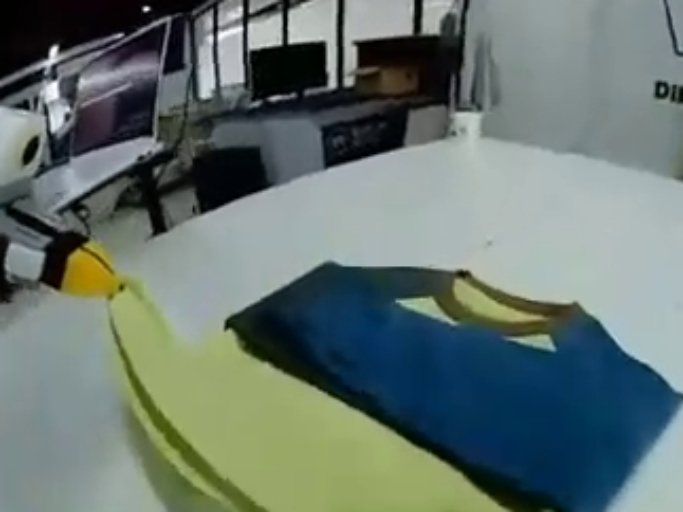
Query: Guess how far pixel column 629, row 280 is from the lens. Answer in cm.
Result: 39.8 centimeters
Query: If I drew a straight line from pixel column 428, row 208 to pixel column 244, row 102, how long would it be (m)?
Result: 2.834 meters
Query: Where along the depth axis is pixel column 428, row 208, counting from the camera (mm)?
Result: 639 millimeters
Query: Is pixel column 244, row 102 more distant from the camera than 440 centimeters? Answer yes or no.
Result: no
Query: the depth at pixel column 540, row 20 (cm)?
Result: 219.2 centimeters
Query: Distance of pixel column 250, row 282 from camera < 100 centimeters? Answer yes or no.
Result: yes
